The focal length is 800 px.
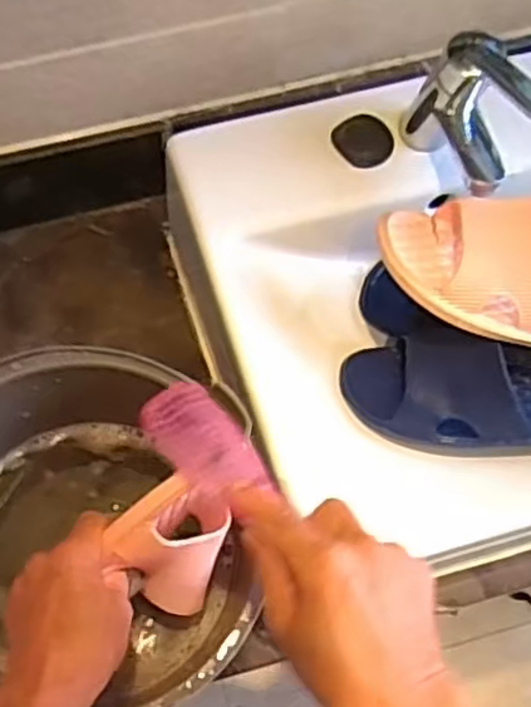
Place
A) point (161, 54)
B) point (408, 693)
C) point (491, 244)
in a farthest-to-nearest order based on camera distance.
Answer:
point (161, 54) > point (491, 244) > point (408, 693)

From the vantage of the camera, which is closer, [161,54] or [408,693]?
[408,693]

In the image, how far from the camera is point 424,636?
0.410 m

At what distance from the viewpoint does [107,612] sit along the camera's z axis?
1.517 feet

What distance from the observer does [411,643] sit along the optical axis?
15.72 inches

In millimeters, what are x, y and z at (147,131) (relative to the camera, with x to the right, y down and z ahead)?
(-114, -207, 794)

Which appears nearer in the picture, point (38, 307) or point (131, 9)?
point (131, 9)

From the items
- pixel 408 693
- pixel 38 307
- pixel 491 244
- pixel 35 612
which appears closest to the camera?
pixel 408 693

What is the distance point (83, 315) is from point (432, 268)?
35.6 centimetres

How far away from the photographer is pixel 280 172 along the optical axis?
2.429 feet

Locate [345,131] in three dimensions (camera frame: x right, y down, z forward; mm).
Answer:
(69, -191, 751)

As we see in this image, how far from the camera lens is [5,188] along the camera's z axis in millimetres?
801

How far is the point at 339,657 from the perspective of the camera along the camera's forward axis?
0.382 metres

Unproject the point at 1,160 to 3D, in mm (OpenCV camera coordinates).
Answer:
(-250, -179, 775)

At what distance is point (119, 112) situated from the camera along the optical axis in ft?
2.509

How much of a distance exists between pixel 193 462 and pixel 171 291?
0.388m

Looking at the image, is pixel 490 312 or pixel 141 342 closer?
pixel 490 312

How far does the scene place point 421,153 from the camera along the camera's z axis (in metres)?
0.749

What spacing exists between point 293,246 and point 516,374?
223mm

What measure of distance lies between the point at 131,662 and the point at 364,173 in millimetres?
460

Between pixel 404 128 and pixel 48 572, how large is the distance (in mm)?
494

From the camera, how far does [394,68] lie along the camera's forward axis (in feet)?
2.671

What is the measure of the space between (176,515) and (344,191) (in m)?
0.326
